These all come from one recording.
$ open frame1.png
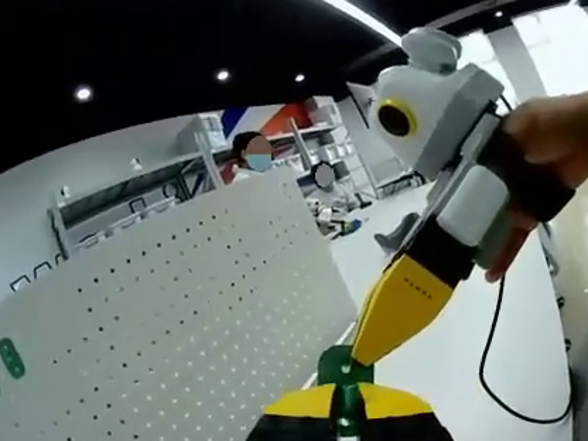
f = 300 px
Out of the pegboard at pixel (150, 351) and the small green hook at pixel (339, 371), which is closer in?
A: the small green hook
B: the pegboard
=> A: the small green hook
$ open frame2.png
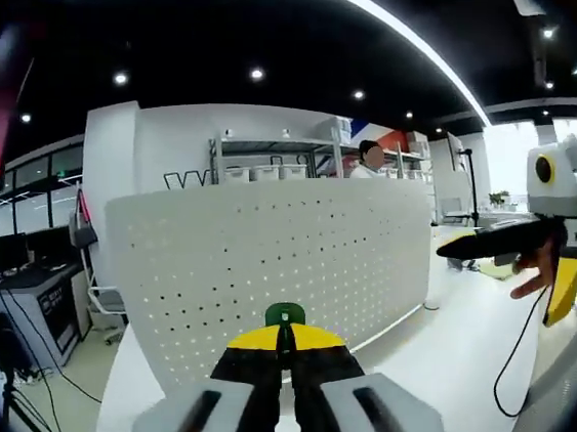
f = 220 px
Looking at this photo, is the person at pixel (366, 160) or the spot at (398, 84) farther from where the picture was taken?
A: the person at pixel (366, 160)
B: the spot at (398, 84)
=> B: the spot at (398, 84)
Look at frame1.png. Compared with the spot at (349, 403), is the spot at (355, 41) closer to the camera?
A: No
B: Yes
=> A: No
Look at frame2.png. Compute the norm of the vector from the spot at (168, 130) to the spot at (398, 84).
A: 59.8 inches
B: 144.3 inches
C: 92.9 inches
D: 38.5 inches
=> B: 144.3 inches
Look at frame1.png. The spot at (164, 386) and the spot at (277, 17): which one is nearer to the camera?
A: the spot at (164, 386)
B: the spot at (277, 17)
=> A: the spot at (164, 386)
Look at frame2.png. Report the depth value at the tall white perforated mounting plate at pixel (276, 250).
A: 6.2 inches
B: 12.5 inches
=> B: 12.5 inches
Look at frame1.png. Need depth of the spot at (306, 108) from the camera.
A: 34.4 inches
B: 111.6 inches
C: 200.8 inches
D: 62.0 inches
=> C: 200.8 inches
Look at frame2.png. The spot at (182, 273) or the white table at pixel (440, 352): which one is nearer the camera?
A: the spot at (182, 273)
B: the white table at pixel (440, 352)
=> A: the spot at (182, 273)
